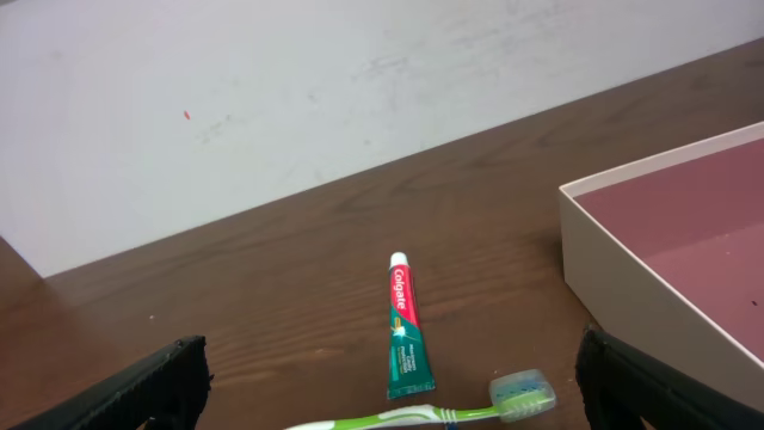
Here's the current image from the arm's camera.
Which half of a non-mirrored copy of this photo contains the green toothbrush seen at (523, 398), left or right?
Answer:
Right
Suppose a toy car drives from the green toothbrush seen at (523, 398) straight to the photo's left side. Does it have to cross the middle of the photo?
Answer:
Yes
